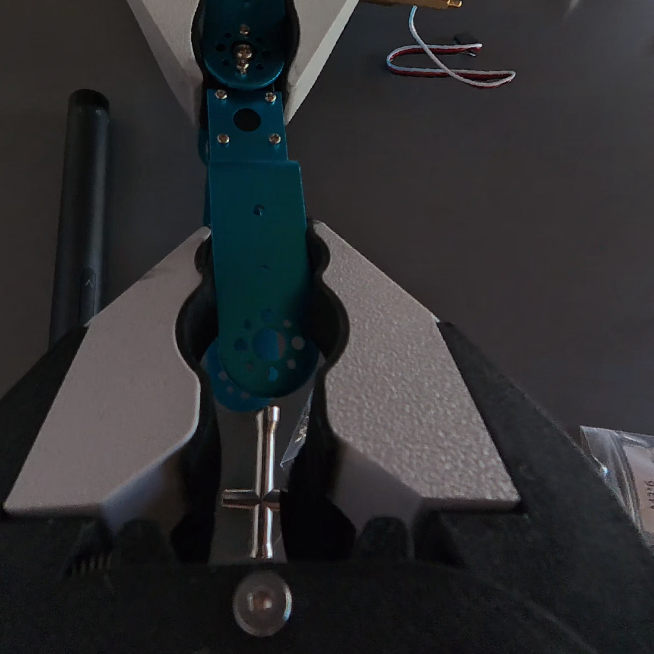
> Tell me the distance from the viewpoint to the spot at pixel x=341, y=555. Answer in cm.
16.8 centimeters, roughly.
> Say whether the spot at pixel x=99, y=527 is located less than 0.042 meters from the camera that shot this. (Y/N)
N
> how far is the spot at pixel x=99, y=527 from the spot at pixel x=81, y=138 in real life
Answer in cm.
approx 16.2 centimeters
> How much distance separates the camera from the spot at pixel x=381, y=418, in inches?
The depth is 3.1 inches.
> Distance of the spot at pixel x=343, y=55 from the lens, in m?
Estimated at 0.242 meters.
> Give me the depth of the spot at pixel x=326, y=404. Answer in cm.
8.0 centimeters.
